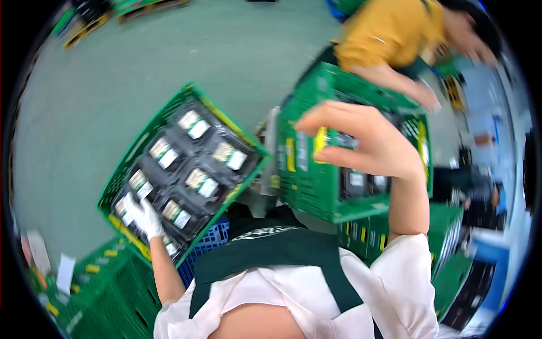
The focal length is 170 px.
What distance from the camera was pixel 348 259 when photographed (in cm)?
20.9

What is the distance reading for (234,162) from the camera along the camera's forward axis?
559 millimetres

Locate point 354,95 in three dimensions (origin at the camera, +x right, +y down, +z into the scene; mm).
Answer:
(282, -261, 506)

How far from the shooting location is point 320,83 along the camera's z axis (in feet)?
1.256

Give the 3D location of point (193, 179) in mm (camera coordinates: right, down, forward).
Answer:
(-256, 27, 527)

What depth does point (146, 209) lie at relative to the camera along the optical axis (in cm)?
41.4

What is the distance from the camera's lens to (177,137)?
51.5 centimetres

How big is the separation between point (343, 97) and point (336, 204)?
1.157ft

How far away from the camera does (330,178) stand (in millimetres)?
380

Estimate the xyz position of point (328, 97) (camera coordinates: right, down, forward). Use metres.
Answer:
(0.137, -0.182, 0.382)

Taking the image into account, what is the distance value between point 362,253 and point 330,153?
4.445 ft

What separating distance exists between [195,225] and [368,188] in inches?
25.84

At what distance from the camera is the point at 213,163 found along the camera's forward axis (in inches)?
21.63

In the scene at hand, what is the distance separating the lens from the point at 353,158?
165 mm

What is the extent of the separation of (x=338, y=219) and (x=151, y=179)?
1.917 feet

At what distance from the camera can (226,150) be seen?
552 mm
